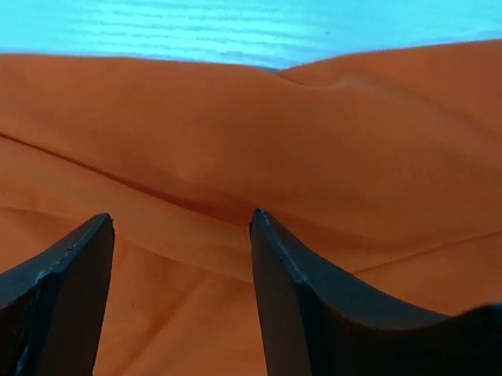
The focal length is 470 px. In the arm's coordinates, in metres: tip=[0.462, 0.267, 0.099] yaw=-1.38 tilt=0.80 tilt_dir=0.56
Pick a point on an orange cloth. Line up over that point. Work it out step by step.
Orange cloth: pixel (420, 164)
Spot straight below the gripper: (232, 187)
Offset right in the image ~ 0.074 m
Offset up in the image ~ 0.013 m
Image right, in the arm's axes = (cos(yaw), sin(yaw)) = (cos(-1.38), sin(-1.38)) = (0.190, -0.982)
Image up, in the arm's axes = (-sin(yaw), cos(yaw)) = (0.982, 0.190)
Move = offset right * image right + offset up * image up = 0.074 * (0.190, -0.982) + 0.013 * (0.982, 0.190) = (0.027, -0.070) m
Goal = tip + move = (0.462, 0.267) + (0.027, -0.070) = (0.489, 0.197) m
Length of the move = sqrt(0.027**2 + (-0.070)**2) = 0.075 m
Lined up already (within 0.02 m)? 0.075 >= 0.02, so no
